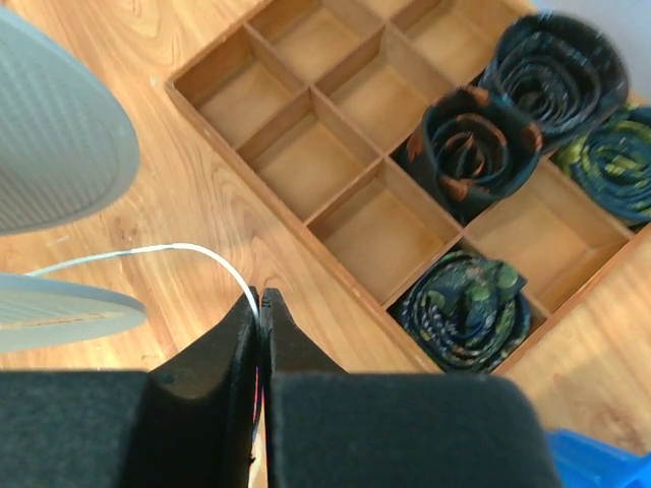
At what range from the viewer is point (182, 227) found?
0.380 metres

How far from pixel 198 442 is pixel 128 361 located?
1.159ft

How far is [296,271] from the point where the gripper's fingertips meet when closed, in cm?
22.7

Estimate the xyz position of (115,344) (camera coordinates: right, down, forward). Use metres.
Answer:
(-0.181, 0.086, 0.360)

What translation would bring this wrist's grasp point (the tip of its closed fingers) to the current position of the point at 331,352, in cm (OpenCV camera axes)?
(2.5, 7.1, 21.6)

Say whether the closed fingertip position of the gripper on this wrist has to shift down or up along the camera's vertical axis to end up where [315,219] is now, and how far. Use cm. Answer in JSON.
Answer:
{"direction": "up", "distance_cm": 3.8}

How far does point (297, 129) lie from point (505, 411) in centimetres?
38.1

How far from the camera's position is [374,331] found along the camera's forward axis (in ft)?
1.205

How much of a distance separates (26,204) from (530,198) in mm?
366

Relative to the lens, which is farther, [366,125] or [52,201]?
[366,125]

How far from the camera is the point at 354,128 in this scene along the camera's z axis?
35.0 centimetres

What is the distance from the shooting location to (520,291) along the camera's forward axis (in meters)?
0.320

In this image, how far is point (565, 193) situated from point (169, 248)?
0.325m

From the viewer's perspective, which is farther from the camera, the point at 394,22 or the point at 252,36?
the point at 394,22

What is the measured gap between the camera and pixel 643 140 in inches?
13.97

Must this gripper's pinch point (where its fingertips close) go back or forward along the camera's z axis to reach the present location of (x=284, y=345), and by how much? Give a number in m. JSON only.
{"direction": "back", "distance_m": 0.055}

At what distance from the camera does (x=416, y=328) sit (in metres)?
0.324

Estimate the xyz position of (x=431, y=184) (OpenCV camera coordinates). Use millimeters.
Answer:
(75, -43, 323)

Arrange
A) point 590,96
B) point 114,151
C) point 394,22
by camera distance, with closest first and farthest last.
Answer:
point 114,151, point 590,96, point 394,22

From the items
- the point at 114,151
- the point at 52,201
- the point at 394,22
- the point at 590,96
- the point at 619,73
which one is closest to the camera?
the point at 114,151

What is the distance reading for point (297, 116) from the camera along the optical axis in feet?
1.266

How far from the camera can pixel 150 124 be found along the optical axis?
0.398 meters

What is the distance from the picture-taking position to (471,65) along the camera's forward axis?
409 millimetres

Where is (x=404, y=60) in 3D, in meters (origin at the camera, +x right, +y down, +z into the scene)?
(0.067, -0.159, 0.386)

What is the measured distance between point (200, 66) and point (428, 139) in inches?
8.00

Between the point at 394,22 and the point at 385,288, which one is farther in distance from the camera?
the point at 394,22

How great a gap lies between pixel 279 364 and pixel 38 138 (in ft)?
0.394
